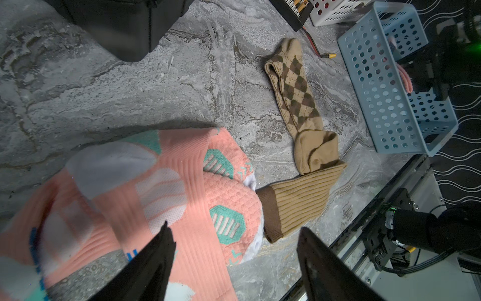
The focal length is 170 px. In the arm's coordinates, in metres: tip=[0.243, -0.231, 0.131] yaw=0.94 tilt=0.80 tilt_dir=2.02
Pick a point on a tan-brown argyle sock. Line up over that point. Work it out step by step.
Tan-brown argyle sock: at (294, 200)
Going straight down, the gripper lands at: (197, 211)
Offset right in the picture ≈ 0.150 m
Offset up in the picture ≈ 0.003 m
Picture right, in the arm's axes = (cos(yaw), sin(yaw)) = (cos(0.94), sin(0.94)) = (0.590, 0.808)
Picture up, in the arm's axes = (-sin(yaw), cos(yaw)) = (-0.808, 0.590)
Move = offset right × picture right + offset up × picture up = 0.150 × (0.590, 0.808) + 0.003 × (-0.808, 0.590) = (0.086, 0.123) m
Goal = tip + move = (0.243, -0.231) + (0.086, 0.123) = (0.329, -0.108) m
Length of the move = √(0.086² + 0.123²) = 0.150 m
Lined up already (within 0.02 m)? 0.150 ≥ 0.02, so no
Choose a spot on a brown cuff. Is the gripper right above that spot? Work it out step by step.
Brown cuff: at (266, 193)
Going straight down, the gripper lands at: (197, 211)
Offset right in the picture ≈ 0.101 m
Offset up in the picture ≈ 0.013 m
Picture right, in the arm's axes = (cos(yaw), sin(yaw)) = (cos(0.94), sin(0.94)) = (0.590, 0.808)
Picture up, in the arm's axes = (-sin(yaw), cos(yaw)) = (-0.808, 0.590)
Move = offset right × picture right + offset up × picture up = 0.101 × (0.590, 0.808) + 0.013 × (-0.808, 0.590) = (0.049, 0.089) m
Goal = tip + move = (0.243, -0.231) + (0.049, 0.089) = (0.292, -0.142) m
Length of the move = √(0.049² + 0.089²) = 0.102 m
Lined up (within 0.02 m)? 0.102 ≥ 0.02, so no
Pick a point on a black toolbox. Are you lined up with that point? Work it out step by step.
Black toolbox: at (127, 25)
Going straight down, the gripper lands at: (197, 211)
Offset right in the picture ≈ -0.076 m
Offset up in the picture ≈ 0.149 m
Picture right, in the arm's axes = (cos(yaw), sin(yaw)) = (cos(0.94), sin(0.94)) = (0.590, 0.808)
Picture up, in the arm's axes = (-sin(yaw), cos(yaw)) = (-0.808, 0.590)
Move = offset right × picture right + offset up × picture up = -0.076 × (0.590, 0.808) + 0.149 × (-0.808, 0.590) = (-0.165, 0.027) m
Goal = tip + move = (0.243, -0.231) + (-0.165, 0.027) = (0.078, -0.204) m
Length of the move = √((-0.165)² + 0.027²) = 0.167 m
Lined up (within 0.02 m)? 0.167 ≥ 0.02, so no
